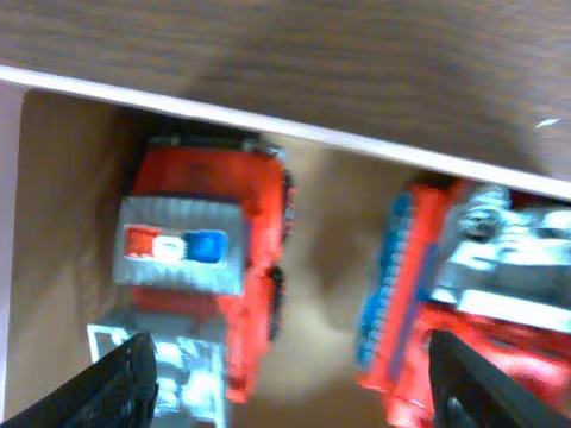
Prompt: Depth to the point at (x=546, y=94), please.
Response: 166 millimetres

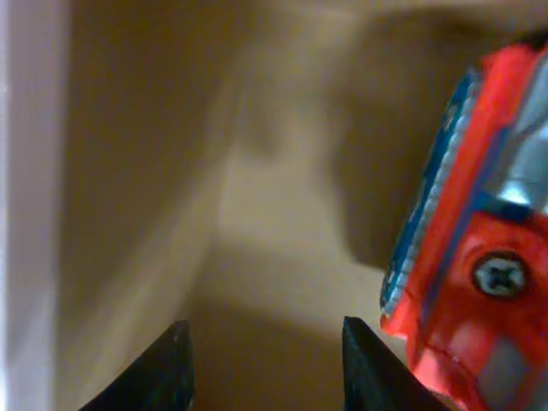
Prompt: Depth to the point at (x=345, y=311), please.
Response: 161 millimetres

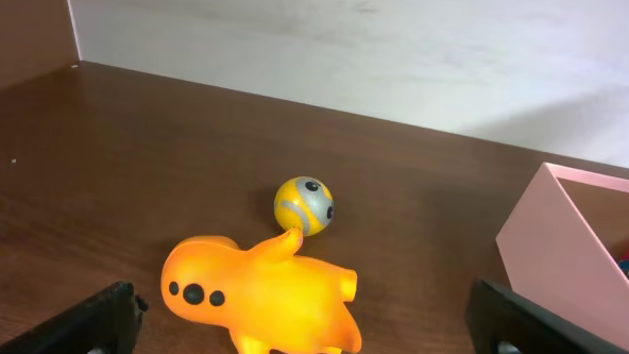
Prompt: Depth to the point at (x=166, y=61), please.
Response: 616 millimetres

